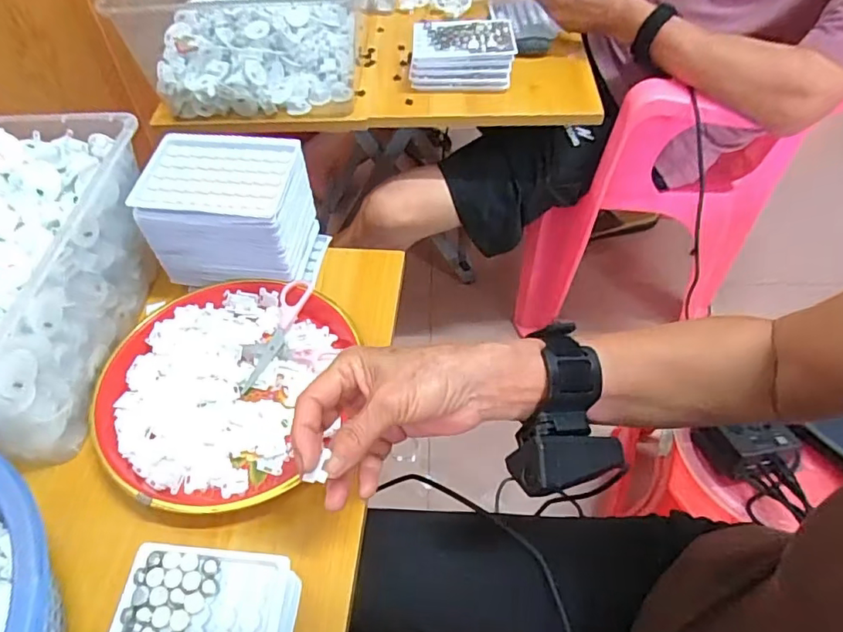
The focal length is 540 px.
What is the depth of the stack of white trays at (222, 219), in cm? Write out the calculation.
Edges: (126, 204), (314, 204)
True span ≈ 17.6 cm
Apparent span = 314 - 126 = 188 px
Distance = focal length × true span / apparent span = 540 × 17.6 / 188 = 50.6 cm
